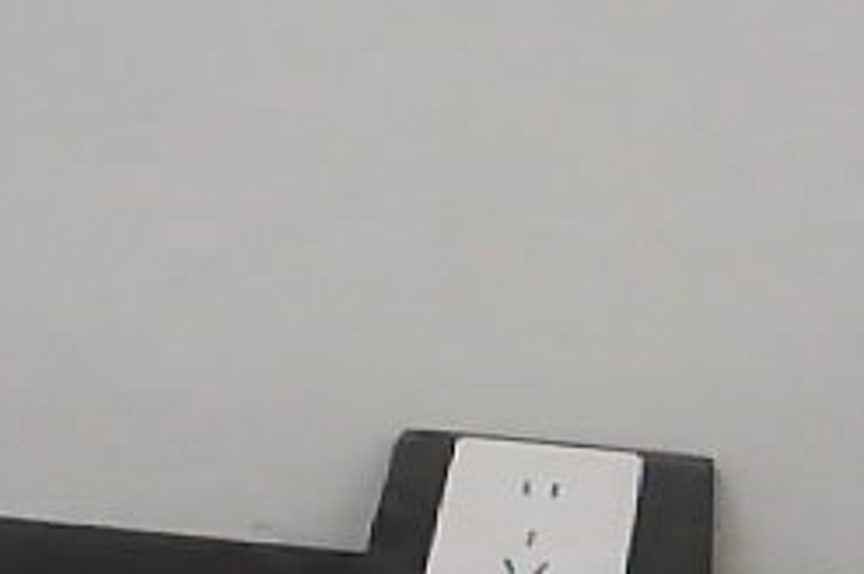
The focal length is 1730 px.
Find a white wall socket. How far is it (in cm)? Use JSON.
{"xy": [533, 519], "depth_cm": 75.5}
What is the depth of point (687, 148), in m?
0.729
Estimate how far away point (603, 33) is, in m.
0.717
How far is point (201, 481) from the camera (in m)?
0.831
